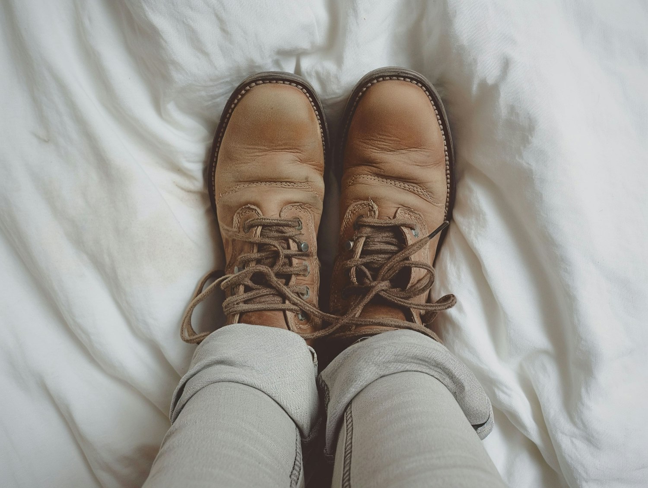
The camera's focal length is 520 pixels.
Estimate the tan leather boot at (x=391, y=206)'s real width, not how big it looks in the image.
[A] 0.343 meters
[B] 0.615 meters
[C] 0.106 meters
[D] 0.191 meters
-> [C]
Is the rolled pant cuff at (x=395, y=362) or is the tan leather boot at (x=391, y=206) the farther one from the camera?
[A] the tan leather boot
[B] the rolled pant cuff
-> [A]
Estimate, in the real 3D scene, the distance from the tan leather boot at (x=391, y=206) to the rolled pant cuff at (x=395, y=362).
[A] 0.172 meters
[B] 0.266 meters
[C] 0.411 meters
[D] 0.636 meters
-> [A]
